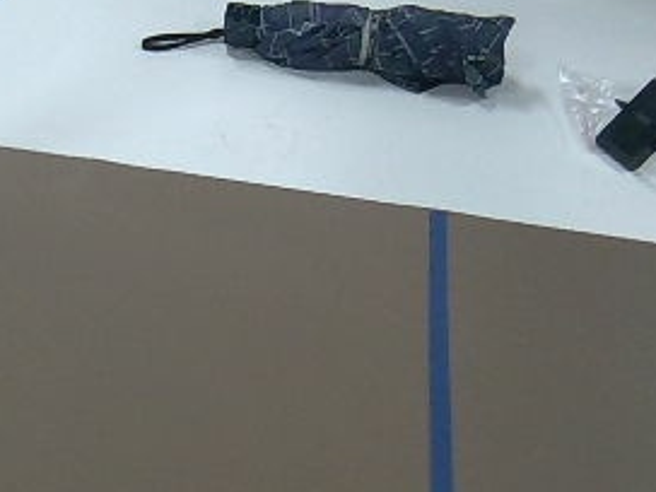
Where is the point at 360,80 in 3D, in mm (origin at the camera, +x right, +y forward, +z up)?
(27, 996, 143)

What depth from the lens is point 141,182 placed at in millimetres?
633

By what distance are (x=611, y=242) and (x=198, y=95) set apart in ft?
1.341

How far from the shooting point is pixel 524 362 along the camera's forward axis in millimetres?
552

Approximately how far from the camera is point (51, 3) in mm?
1038

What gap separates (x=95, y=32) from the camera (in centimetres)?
100.4

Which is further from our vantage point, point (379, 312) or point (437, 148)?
point (437, 148)

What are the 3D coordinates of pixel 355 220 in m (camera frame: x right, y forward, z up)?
(0.015, 0.633, 0.014)

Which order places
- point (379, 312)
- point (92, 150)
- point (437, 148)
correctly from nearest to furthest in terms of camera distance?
point (379, 312), point (92, 150), point (437, 148)

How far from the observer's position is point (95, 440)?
46.8 cm

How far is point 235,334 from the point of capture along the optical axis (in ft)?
1.769

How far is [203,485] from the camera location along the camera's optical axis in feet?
1.502

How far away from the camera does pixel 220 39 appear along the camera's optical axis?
1019mm

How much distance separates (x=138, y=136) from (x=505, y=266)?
362 millimetres

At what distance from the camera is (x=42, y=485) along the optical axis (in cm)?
44.4

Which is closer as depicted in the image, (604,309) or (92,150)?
(604,309)

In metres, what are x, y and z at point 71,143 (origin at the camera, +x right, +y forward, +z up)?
(-0.195, 0.846, 0.078)

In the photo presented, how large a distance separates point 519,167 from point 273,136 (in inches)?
7.70

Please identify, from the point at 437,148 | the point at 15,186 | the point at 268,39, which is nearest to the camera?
the point at 15,186

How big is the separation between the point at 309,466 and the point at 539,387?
0.128 metres

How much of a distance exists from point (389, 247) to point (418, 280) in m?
0.031

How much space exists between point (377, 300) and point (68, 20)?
1.836ft
